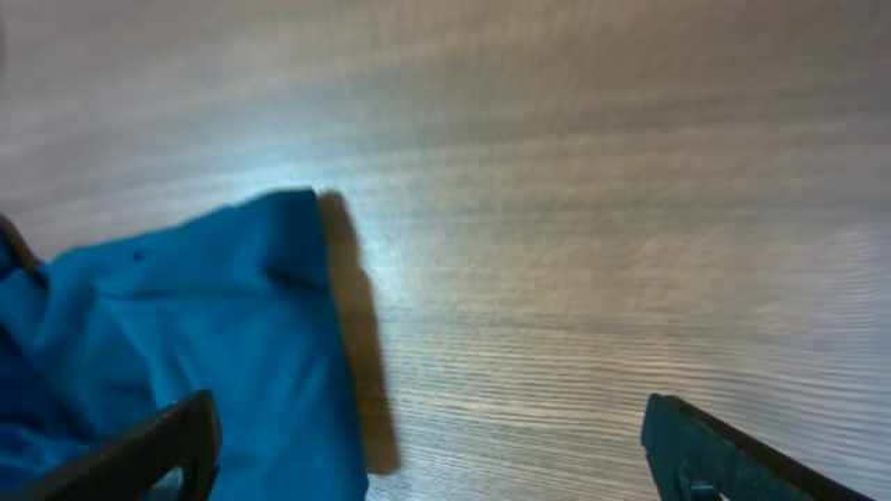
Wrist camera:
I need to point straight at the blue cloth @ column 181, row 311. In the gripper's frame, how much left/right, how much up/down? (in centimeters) Left by 17.3 centimeters and down by 9.0 centimeters.
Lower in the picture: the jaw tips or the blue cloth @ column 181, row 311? The jaw tips.
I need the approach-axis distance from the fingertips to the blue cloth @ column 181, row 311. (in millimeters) 180 millimeters.
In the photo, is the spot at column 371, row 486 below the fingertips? Yes.
